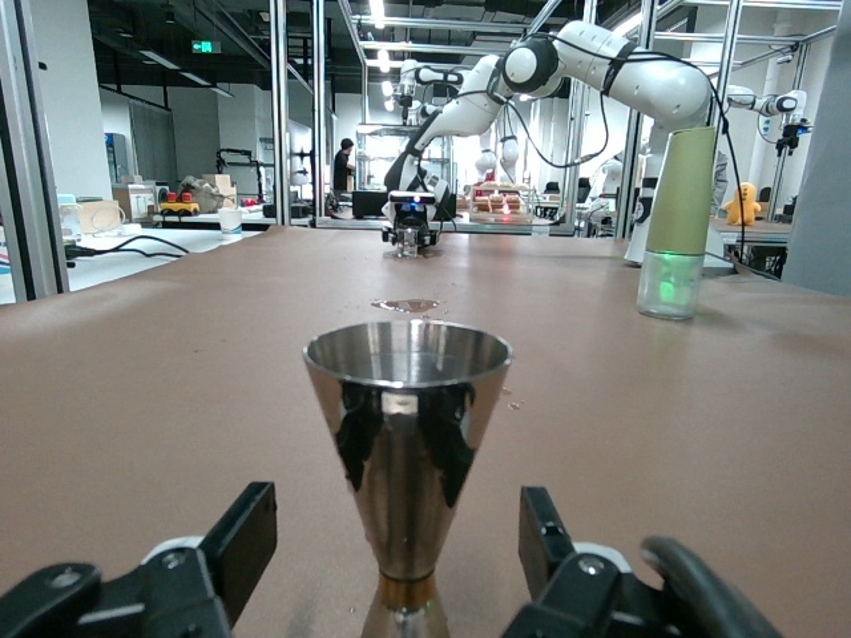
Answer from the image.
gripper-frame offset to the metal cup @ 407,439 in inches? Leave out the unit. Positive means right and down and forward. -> 0.2, -1.7, -2.3
